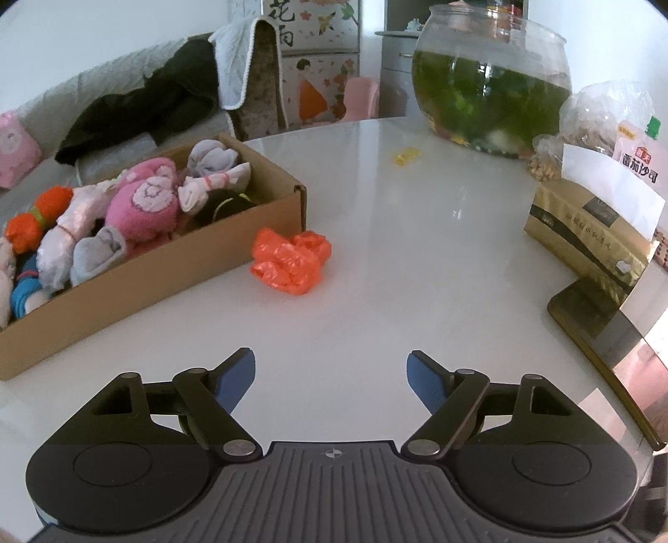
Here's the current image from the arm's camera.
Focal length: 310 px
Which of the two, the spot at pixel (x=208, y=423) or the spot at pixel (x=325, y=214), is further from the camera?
Farther: the spot at pixel (x=325, y=214)
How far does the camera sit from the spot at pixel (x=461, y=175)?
The camera is 370 mm from the spot at pixel (x=461, y=175).
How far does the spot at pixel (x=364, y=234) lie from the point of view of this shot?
270 mm, roughly.
